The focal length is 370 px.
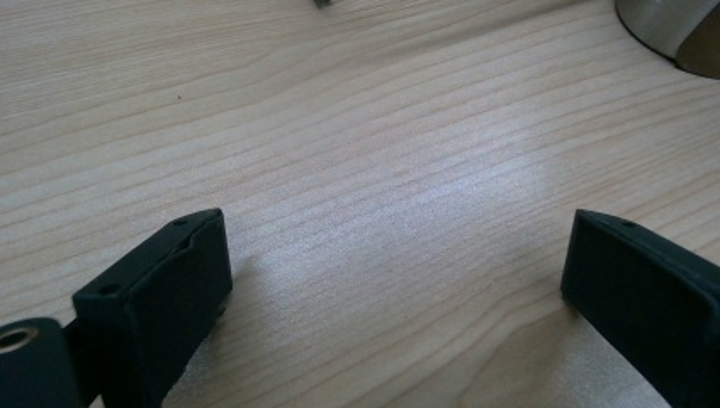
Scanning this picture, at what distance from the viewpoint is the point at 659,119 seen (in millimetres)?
126

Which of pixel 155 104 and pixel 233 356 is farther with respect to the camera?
pixel 155 104

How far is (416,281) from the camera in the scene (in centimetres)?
10.2

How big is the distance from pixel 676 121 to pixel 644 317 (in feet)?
0.310

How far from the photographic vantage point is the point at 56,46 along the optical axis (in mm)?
142

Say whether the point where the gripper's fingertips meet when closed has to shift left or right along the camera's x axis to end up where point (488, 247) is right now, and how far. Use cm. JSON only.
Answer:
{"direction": "right", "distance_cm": 2.7}

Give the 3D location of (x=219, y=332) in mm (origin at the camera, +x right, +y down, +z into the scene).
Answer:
(-37, 33, 96)

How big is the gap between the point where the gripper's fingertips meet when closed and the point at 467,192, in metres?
0.026

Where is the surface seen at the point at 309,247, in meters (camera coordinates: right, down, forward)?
(-0.014, 0.012, 0.106)

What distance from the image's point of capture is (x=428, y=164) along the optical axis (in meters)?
0.119

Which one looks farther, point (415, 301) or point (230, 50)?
point (230, 50)

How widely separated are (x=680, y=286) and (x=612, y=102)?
93 mm

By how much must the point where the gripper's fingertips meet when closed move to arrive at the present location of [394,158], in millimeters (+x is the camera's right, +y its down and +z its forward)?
(2, -22, 6)

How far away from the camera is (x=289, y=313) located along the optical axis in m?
0.098

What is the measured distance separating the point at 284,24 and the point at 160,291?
0.121 metres

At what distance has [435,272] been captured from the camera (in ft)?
0.338

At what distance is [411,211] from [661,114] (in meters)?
0.097

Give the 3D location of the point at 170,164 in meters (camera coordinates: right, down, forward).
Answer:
(-0.061, -0.013, 0.119)

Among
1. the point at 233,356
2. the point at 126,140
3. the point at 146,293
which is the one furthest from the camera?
the point at 126,140

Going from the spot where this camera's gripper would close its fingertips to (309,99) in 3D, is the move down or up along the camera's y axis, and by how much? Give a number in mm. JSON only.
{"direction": "up", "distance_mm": 45}

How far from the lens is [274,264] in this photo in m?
0.104

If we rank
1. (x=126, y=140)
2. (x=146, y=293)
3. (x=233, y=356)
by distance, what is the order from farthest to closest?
(x=126, y=140) > (x=233, y=356) > (x=146, y=293)

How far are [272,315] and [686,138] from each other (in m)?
0.145

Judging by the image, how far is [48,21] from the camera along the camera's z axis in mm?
149

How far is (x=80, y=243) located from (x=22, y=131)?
0.052m

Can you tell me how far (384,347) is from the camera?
9.4 centimetres
